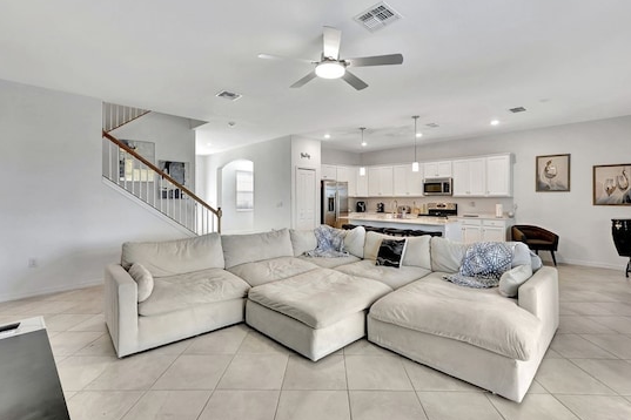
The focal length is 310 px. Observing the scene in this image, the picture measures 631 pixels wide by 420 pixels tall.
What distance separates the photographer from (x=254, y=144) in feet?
27.1

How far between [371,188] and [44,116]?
702 centimetres

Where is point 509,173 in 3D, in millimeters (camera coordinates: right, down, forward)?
(4138, -796, 6408)

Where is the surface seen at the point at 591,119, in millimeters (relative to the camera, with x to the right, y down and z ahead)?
(5075, -1675, 5423)

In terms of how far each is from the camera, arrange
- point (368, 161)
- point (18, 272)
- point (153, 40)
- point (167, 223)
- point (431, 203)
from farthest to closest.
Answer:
point (368, 161)
point (431, 203)
point (167, 223)
point (18, 272)
point (153, 40)

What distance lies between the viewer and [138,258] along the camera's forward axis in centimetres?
334

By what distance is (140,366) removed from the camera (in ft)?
8.40

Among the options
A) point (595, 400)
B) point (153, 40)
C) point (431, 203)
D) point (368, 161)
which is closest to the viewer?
point (595, 400)

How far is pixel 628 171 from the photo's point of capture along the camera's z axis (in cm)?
522

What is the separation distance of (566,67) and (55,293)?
6.88 meters

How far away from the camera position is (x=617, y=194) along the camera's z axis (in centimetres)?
534

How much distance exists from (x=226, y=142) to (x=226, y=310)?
5892mm

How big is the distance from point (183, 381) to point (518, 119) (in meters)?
6.29

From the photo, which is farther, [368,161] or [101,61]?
[368,161]

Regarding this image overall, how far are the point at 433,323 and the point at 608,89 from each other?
13.7 feet

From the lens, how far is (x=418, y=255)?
12.2 feet

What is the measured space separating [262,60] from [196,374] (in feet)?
9.62

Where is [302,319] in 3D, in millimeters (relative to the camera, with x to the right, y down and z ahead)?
(-97, 894, 2590)

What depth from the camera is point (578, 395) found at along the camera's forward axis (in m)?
2.07

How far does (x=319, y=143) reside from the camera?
7722 mm

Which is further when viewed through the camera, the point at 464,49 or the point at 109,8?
the point at 464,49

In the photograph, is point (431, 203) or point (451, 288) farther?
point (431, 203)

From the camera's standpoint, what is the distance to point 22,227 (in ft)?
13.9
